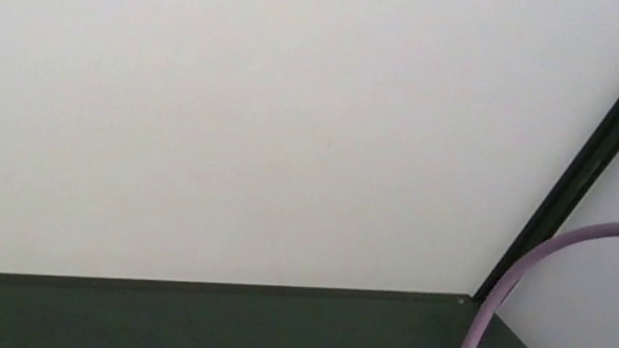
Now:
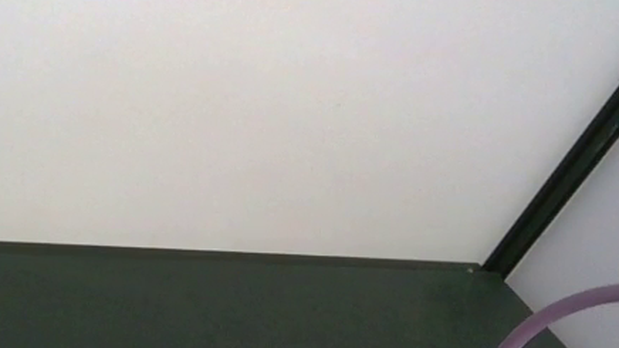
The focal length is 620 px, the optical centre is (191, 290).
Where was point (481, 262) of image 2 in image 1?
[472, 293]
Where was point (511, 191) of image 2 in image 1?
[499, 224]
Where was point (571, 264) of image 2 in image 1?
[558, 296]
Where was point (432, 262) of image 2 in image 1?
[423, 293]
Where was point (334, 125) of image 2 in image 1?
[326, 162]
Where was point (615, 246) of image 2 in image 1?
[600, 278]
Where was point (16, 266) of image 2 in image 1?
[17, 297]
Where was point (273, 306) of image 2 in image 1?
[268, 336]
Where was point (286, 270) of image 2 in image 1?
[280, 301]
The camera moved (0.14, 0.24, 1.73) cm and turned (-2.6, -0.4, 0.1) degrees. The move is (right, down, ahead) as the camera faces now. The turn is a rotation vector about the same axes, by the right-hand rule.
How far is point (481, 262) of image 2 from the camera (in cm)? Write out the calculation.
Same point in image 1: (472, 293)
Lens distortion: small
Without the rotation = (472, 293) rotated by (2.6, 0.4, -0.1) degrees = (477, 264)
Shift in x = 477 - 481 = -4 px, too small to triangulate
Estimated depth: about 93.4 cm
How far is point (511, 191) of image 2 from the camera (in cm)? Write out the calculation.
Same point in image 1: (499, 224)
Lens distortion: small
Without the rotation = (499, 224) rotated by (2.6, 0.4, -0.1) degrees = (506, 195)
Shift in x = 506 - 511 = -5 px, too small to triangulate
Estimated depth: about 84.1 cm
